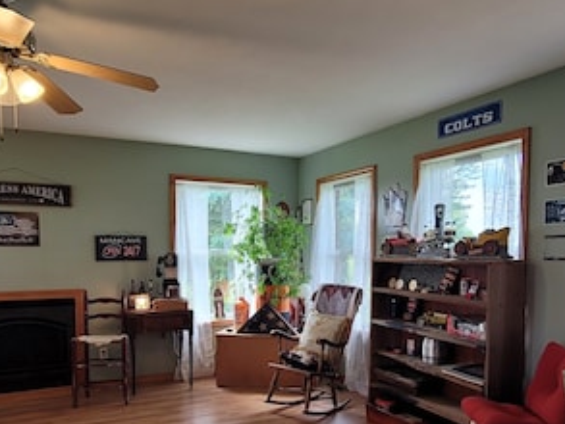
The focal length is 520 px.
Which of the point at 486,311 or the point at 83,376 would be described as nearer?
the point at 486,311

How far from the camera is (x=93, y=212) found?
5.17 m

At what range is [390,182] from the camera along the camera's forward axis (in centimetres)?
449

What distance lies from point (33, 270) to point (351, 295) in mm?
2924

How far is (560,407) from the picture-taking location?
2440 mm

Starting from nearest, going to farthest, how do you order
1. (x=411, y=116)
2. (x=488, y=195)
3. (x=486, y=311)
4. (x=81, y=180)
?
(x=486, y=311), (x=488, y=195), (x=411, y=116), (x=81, y=180)

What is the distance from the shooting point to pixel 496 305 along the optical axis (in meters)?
3.00

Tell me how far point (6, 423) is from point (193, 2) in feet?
11.2

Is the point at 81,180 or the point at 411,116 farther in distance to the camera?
the point at 81,180

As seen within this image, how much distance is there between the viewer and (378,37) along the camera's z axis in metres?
2.78

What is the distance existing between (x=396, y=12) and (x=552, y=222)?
155cm

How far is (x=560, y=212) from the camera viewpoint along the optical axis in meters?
3.00

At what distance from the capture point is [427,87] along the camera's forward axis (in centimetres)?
353

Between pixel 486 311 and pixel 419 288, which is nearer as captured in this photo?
pixel 486 311

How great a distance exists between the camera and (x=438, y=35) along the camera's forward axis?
2.73 metres

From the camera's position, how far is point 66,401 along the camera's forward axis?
452cm

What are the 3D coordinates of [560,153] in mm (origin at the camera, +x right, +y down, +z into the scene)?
(1637, -325, 3046)

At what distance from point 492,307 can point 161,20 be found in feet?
7.70

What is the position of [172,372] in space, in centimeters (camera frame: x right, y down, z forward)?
(-113, 169, 528)

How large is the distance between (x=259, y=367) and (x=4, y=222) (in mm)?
2629

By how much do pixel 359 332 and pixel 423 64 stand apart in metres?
2.53

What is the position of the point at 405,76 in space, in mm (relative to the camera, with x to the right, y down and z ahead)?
(770, -801, 3321)

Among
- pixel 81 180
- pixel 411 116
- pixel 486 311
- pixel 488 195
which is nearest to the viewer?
pixel 486 311
